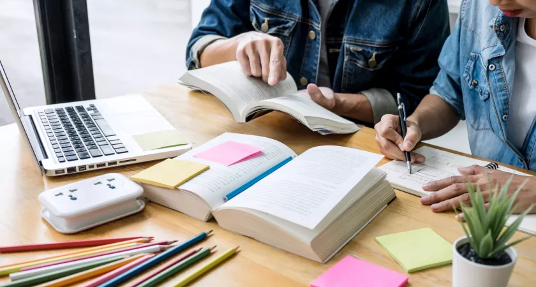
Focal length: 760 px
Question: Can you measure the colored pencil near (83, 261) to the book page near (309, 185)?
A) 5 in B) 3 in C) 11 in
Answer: C)

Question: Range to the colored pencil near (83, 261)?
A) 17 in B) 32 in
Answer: B)

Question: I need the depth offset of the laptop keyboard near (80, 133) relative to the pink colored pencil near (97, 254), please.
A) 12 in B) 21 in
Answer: A)

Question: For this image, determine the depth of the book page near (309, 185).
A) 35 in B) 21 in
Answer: A)

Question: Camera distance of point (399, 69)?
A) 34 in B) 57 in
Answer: B)

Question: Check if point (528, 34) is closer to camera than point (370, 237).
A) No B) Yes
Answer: A)

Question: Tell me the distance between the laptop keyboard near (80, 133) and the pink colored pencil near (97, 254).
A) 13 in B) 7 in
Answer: A)

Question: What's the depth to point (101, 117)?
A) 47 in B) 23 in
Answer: A)

